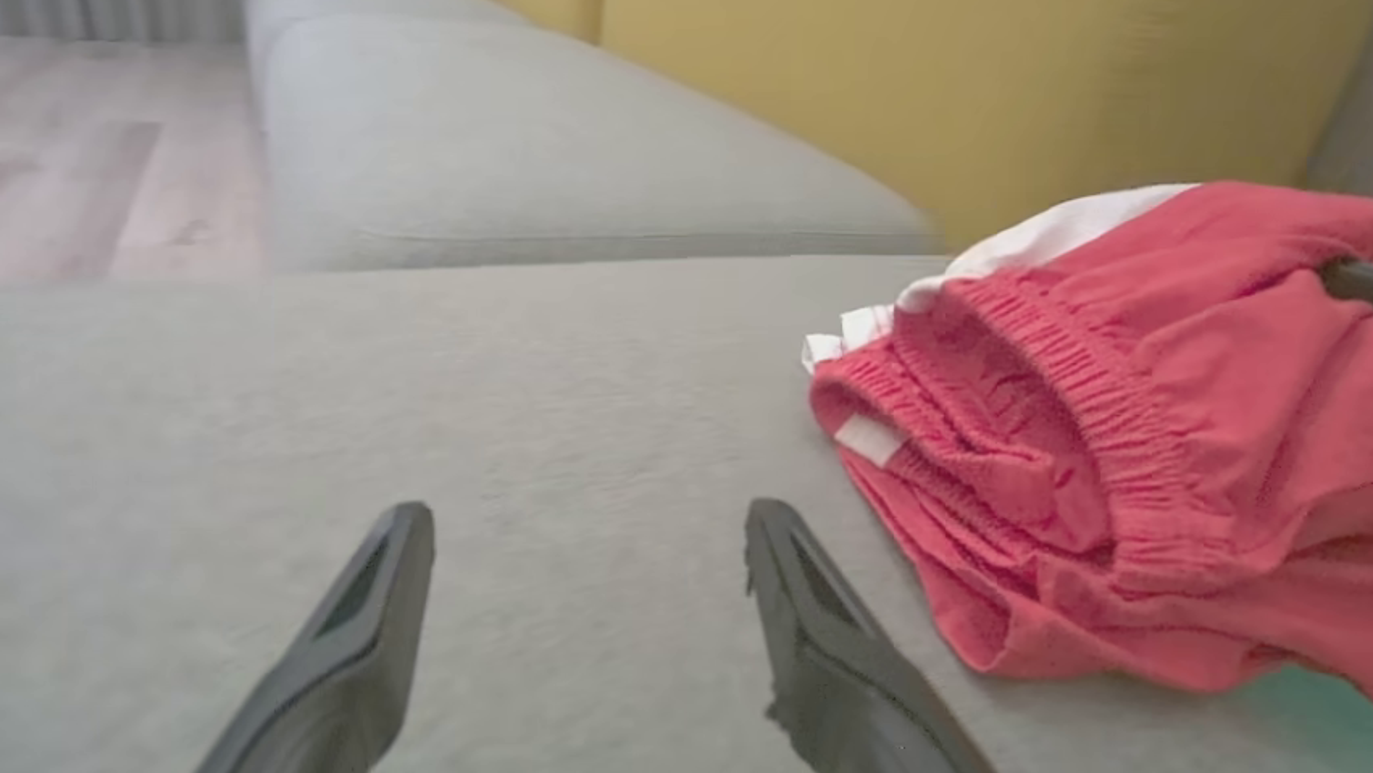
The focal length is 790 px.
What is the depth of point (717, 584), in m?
0.20
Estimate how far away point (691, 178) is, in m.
0.64
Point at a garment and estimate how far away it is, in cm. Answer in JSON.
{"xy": [1167, 442], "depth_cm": 18.7}
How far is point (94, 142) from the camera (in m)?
1.76
